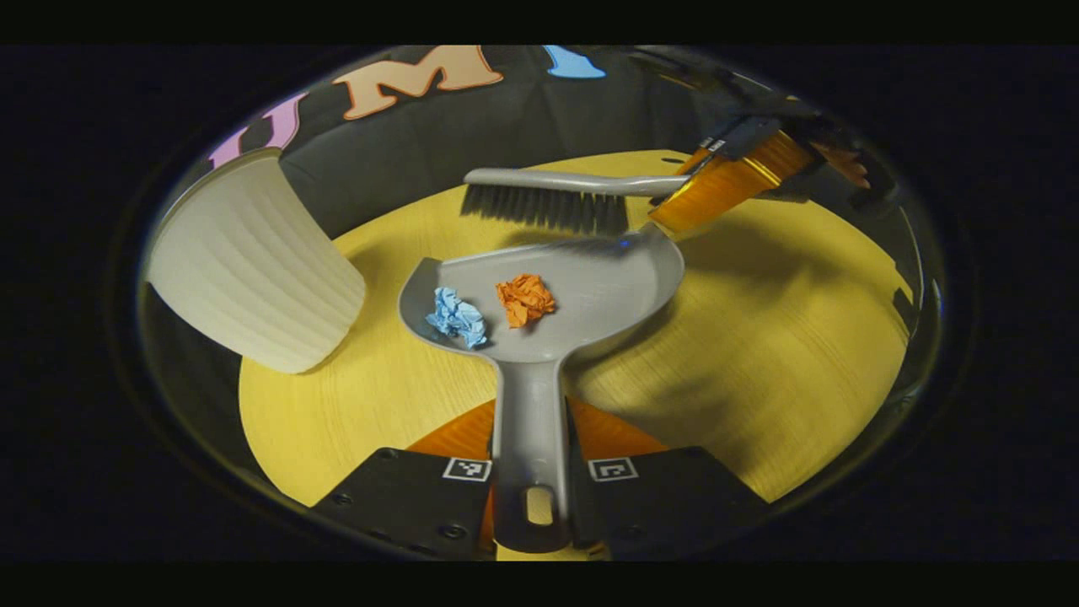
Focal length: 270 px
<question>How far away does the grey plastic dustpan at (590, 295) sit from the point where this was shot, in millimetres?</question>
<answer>209 millimetres</answer>
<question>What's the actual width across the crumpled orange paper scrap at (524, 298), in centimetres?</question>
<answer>4 centimetres</answer>
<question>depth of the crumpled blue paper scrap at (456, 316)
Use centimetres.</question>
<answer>20 centimetres</answer>
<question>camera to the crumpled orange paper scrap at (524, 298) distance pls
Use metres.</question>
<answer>0.20 metres</answer>
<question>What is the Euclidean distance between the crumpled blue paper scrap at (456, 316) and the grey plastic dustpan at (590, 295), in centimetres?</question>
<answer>11 centimetres</answer>
